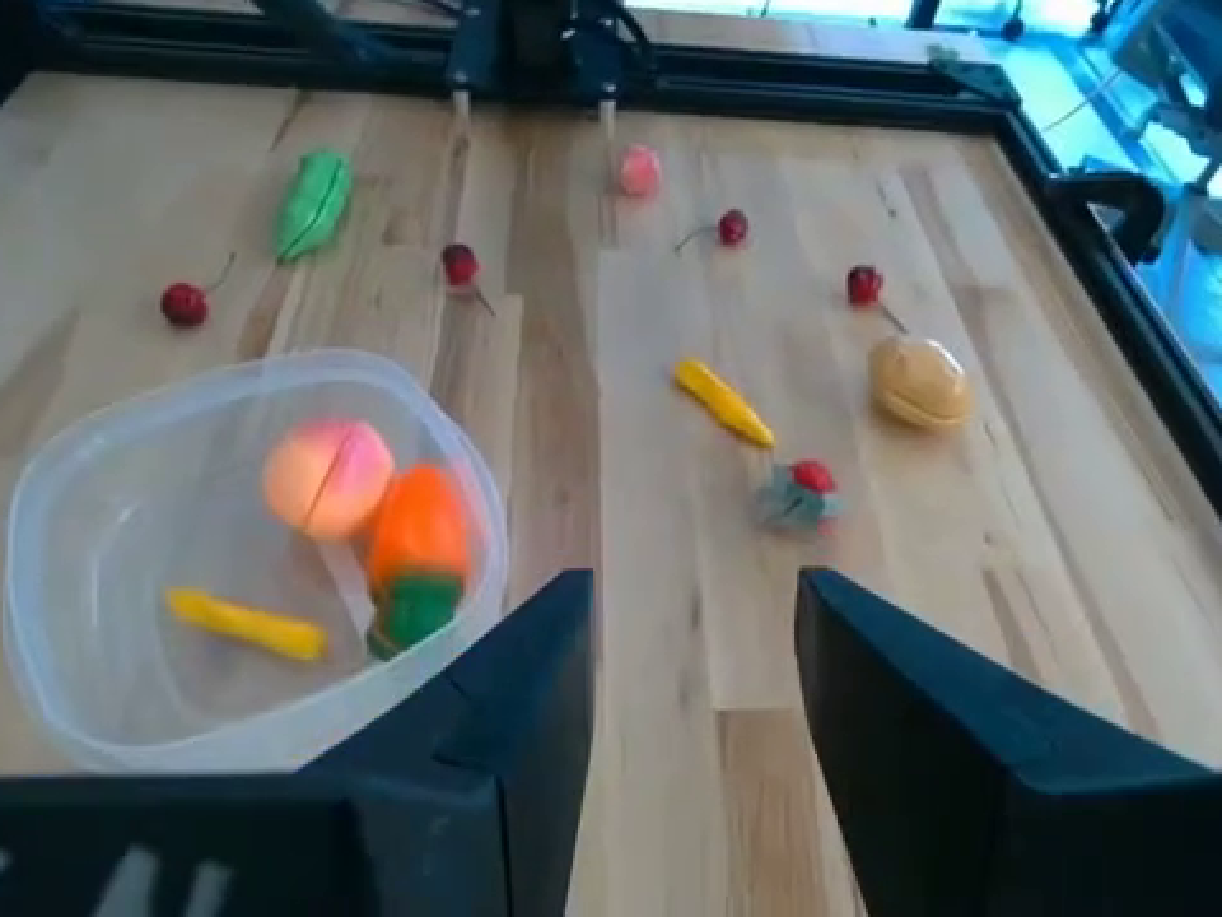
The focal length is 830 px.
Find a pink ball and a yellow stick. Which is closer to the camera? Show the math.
Pink ball: pixel (640, 164), depth ≈ 54.6 cm
Yellow stick: pixel (294, 638), depth ≈ 32.6 cm
Depths: 32.6 < 54.6
Closer to the camera: yellow stick
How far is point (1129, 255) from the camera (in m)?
0.572
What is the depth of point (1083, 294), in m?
0.534
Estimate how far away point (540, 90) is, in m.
0.604
